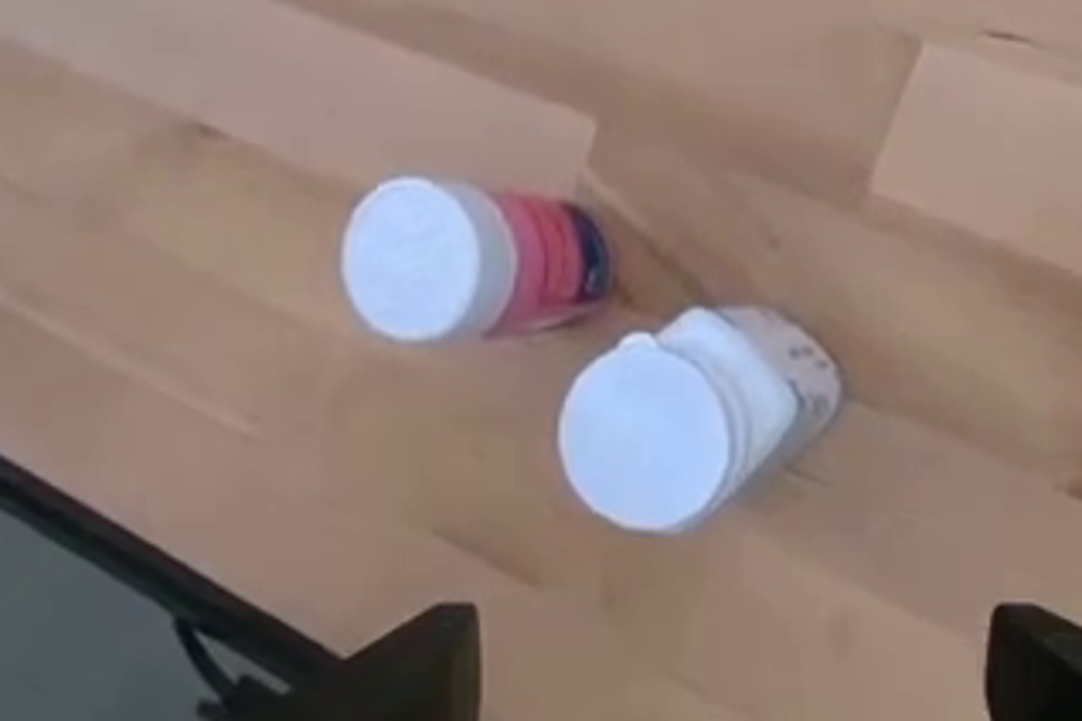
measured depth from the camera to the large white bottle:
22.9 cm.
